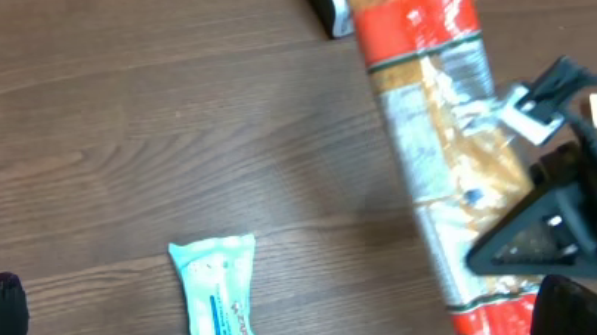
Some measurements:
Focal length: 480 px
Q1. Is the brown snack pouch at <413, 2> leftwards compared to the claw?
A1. Nope

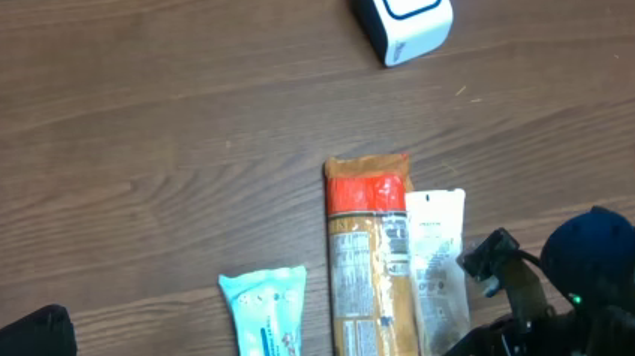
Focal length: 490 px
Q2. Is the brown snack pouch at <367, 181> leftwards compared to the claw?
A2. Nope

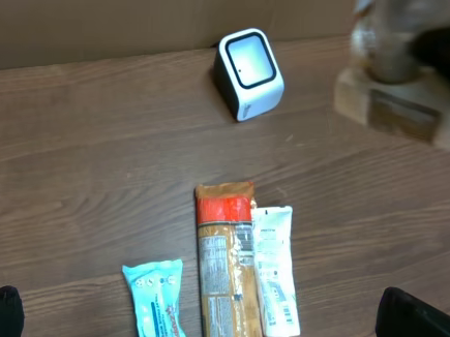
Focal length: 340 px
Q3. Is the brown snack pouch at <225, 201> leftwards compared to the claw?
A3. Nope

